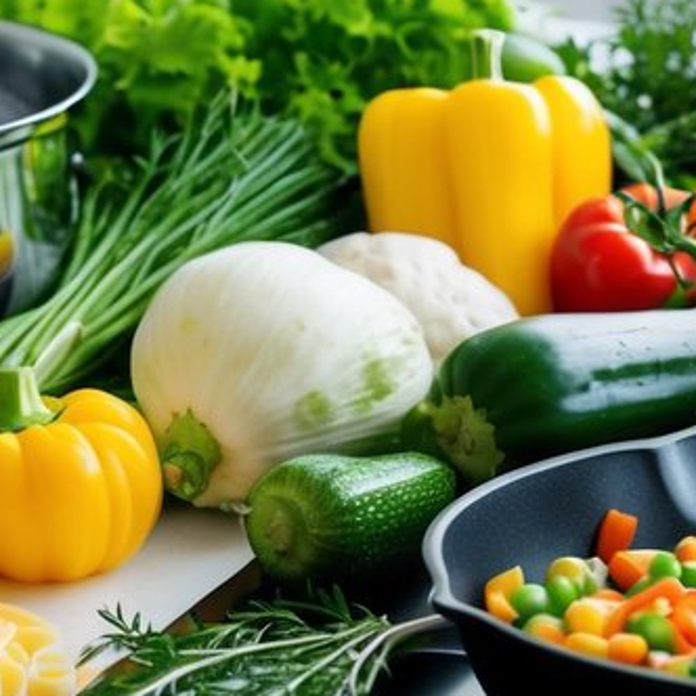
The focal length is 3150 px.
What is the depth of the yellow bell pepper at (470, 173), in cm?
145.8
